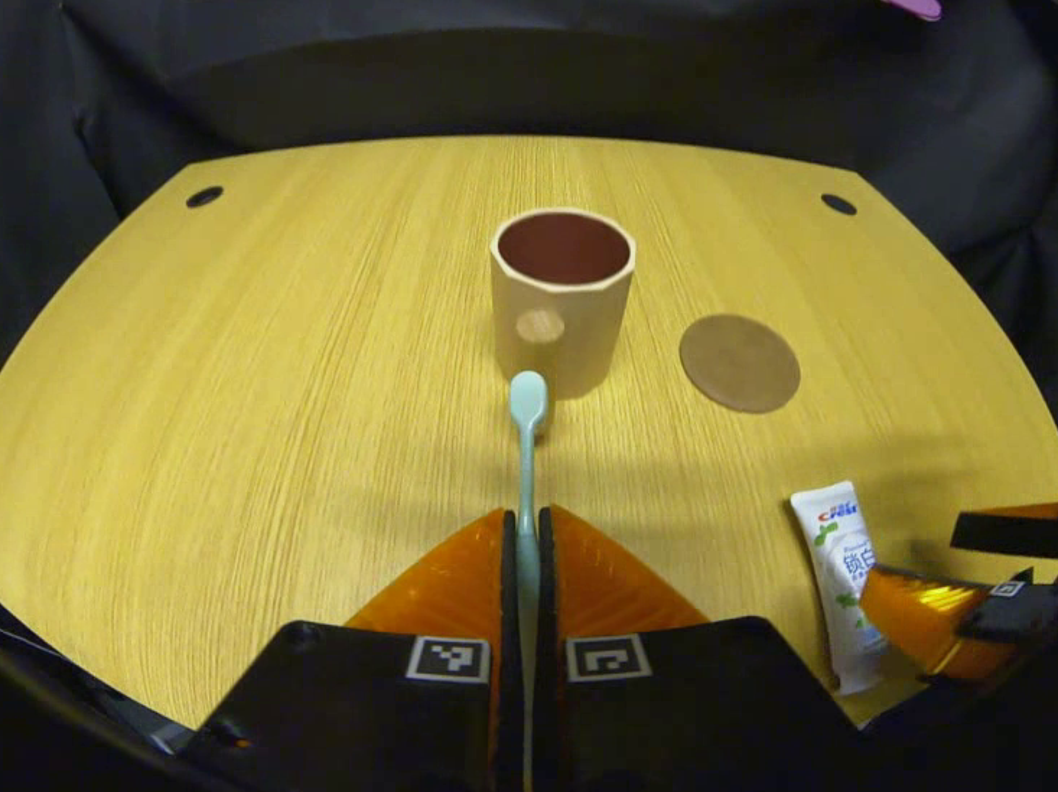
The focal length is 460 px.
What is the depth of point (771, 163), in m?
0.476
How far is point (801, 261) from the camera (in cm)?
33.5
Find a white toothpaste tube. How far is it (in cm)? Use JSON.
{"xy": [826, 505], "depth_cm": 17.3}
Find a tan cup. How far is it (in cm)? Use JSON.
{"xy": [563, 253], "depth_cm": 23.1}
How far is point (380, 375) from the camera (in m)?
0.248
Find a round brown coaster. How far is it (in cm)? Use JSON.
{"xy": [742, 368], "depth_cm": 25.5}
